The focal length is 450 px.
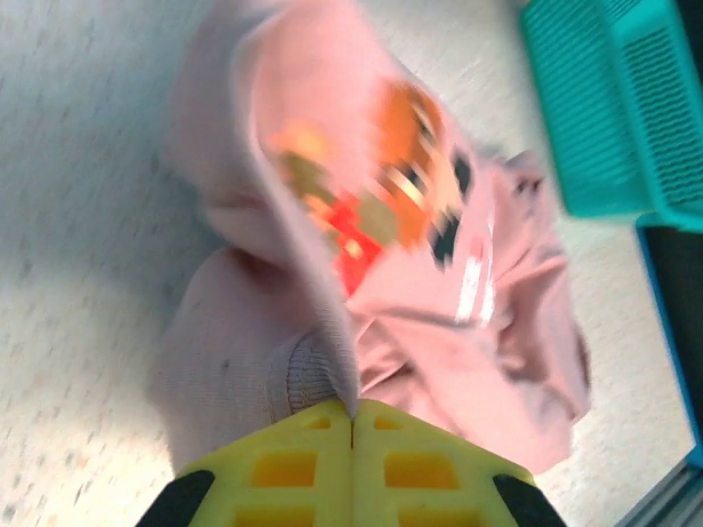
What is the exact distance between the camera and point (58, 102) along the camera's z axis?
0.228m

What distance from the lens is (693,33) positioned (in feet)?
2.002

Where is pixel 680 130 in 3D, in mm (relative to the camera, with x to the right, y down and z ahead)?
(446, -180, 601)

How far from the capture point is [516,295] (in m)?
0.381

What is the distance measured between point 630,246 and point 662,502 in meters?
0.316

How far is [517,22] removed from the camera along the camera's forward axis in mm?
561

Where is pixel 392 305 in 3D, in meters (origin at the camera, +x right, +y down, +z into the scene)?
(0.025, 0.025, 0.269)

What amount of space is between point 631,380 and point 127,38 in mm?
602

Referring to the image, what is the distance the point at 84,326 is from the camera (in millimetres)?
213

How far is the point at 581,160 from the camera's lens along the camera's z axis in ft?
1.621

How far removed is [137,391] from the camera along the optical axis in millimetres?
220

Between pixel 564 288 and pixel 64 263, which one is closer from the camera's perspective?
pixel 64 263

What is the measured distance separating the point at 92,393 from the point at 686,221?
0.529 metres

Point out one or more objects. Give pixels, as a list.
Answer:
- t-shirt (324,319)

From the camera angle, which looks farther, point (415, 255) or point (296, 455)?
point (415, 255)

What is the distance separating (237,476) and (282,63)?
0.599ft

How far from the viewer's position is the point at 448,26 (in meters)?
0.465

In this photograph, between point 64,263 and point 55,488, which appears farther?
point 64,263
